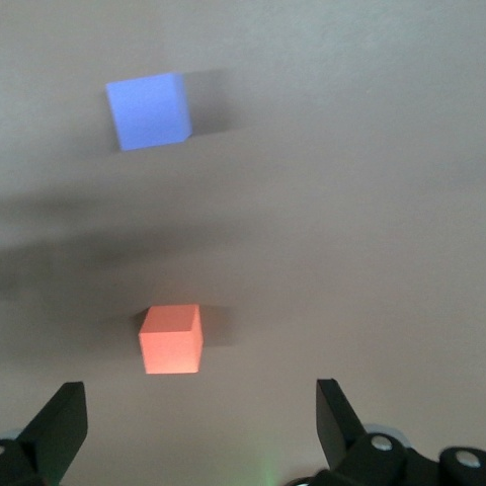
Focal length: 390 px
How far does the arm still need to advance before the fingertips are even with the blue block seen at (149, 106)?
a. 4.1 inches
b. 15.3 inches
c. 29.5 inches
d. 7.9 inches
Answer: d.
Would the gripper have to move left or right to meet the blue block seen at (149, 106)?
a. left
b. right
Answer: a.
